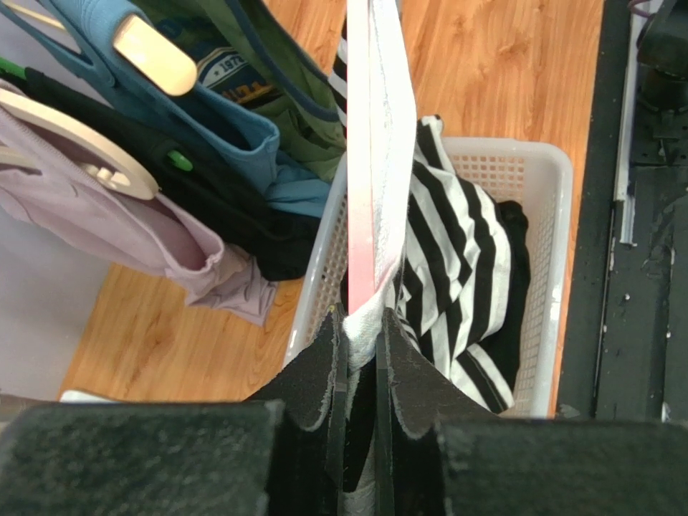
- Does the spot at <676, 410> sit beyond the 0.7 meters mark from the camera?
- no
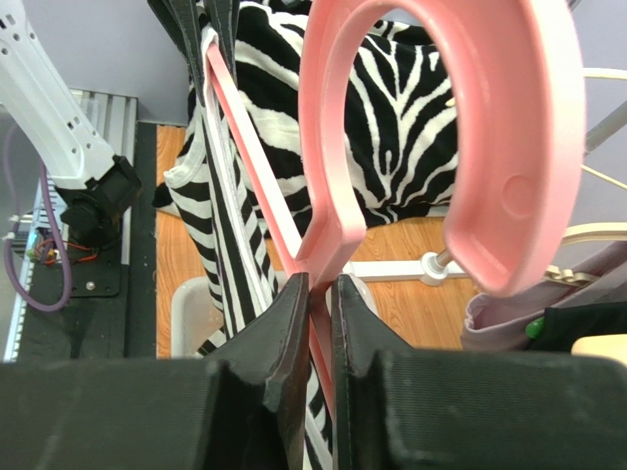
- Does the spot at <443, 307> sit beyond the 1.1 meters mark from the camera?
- no
